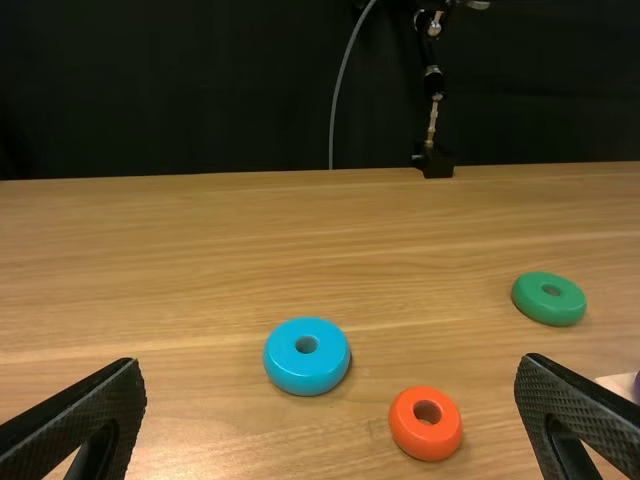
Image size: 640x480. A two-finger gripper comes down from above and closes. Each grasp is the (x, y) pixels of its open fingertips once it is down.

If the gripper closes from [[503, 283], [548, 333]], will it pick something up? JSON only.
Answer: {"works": false, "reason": "slips"}

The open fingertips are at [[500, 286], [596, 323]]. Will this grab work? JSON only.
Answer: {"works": true}

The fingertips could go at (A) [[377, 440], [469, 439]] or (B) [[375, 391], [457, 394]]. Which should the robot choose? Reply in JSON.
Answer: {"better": "A", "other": "slips"}

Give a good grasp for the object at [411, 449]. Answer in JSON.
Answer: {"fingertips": [[371, 410], [477, 453]]}

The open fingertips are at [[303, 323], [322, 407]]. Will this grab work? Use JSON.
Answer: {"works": true}

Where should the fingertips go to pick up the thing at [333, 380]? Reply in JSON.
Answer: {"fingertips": [[250, 361], [363, 361]]}

